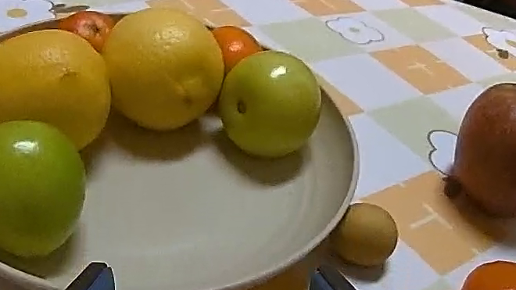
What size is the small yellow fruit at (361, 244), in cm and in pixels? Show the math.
Physical size ≈ 2.6 cm
Edge pixels: (348, 264), (384, 209)
Size in pixels = √((384 − 348)² + (264 − 209)²) = 66 px
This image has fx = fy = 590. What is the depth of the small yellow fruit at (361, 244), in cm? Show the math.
Distance from the camera = focal length × physical size ÷ size in pixels = 590 × 2.6 ÷ 66 = 23.2 cm
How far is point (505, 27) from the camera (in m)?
0.477
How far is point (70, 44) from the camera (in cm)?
23.3
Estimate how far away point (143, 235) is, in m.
0.228
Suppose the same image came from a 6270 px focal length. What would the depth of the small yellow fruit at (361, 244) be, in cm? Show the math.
Distance from the camera = focal length × physical size ÷ size in pixels = 6270 × 2.6 ÷ 66 = 247.0 cm
